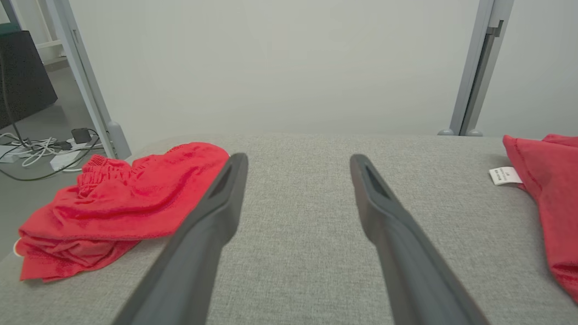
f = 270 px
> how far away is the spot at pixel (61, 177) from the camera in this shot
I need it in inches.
42.3 inches.
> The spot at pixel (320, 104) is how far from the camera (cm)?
69.3 centimetres.
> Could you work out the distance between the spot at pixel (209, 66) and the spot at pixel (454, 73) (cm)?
60.2 centimetres.
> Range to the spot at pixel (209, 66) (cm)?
69.3 centimetres.
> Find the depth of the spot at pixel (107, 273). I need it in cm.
23.6 centimetres.
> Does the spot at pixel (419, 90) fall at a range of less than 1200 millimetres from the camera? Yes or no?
Yes.
